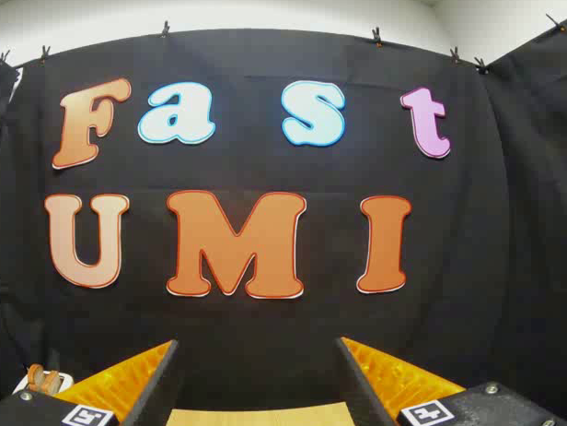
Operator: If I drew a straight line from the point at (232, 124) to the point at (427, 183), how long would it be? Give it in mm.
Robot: About 622mm
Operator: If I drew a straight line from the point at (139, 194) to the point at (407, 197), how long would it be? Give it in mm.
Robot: About 773mm
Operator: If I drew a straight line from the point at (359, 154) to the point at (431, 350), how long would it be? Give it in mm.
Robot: About 776mm
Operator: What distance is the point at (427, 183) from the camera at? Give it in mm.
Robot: About 862mm
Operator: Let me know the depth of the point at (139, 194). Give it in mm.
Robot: About 770mm
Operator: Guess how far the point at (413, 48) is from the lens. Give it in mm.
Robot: About 945mm
